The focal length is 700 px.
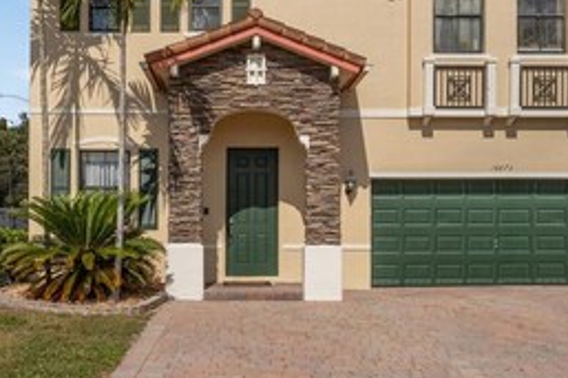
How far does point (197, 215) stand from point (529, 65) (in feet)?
26.5

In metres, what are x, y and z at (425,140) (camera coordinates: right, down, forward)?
(3.10, -1.06, 15.68)

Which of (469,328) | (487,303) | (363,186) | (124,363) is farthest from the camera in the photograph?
(363,186)

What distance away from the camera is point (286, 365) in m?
8.01

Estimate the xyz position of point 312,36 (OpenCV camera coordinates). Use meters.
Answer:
(0.59, -3.27, 15.25)

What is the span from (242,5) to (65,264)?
714 cm

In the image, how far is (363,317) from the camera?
11563mm

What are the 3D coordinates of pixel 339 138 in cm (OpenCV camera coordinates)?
(114, -106, 1489)

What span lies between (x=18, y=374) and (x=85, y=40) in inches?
397

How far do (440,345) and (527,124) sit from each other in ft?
26.7

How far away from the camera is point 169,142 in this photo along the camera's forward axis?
47.5 ft

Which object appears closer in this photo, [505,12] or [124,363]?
[124,363]

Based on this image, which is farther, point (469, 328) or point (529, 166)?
point (529, 166)

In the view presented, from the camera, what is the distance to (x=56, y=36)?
1562 centimetres

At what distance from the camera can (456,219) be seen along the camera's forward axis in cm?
1571

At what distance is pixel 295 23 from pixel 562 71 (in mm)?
6000

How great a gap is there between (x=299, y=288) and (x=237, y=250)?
5.68ft

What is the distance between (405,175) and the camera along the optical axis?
15.6 metres

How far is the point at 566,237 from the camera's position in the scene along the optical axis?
15.9 meters

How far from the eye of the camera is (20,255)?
487 inches

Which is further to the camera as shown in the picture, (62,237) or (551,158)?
(551,158)

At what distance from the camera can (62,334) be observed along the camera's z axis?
9.49 metres

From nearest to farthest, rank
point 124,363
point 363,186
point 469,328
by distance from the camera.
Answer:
point 124,363 → point 469,328 → point 363,186
